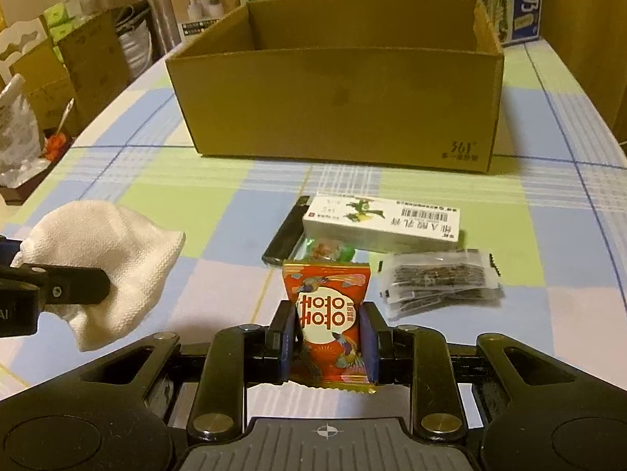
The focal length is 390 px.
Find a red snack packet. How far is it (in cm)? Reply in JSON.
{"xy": [326, 293], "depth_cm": 14.8}
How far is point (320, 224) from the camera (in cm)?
32.1
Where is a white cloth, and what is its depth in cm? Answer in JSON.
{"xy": [109, 236], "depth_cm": 18.8}
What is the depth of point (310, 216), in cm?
32.5
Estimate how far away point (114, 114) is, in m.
0.586
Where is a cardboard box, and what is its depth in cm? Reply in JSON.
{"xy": [395, 79], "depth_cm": 32.8}
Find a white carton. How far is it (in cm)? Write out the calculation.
Location: (366, 222)
Edge pixels: (304, 215), (458, 235)
Size in pixels = √((458 − 304)² + (235 − 215)²) = 155 px
Physical size ≈ 12.6 cm
Depth = focal length × physical size / size in pixels = 390 × 12.6 / 155 = 31.7 cm
